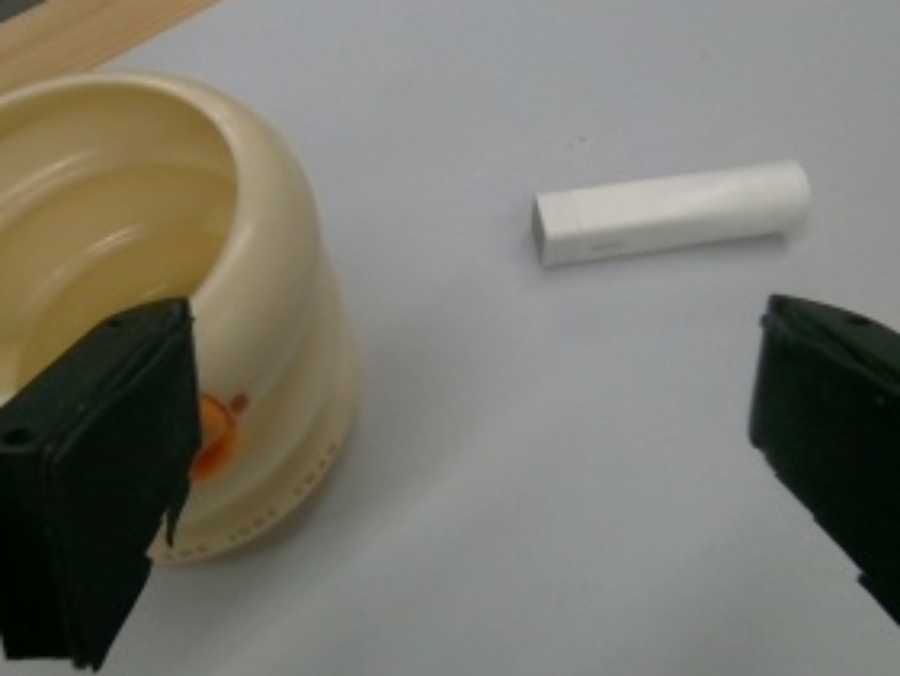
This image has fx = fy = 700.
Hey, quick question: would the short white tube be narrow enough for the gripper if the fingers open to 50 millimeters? yes
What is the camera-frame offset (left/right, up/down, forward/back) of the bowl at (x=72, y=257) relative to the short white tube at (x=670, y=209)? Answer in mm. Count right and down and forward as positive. [-180, 18, -40]
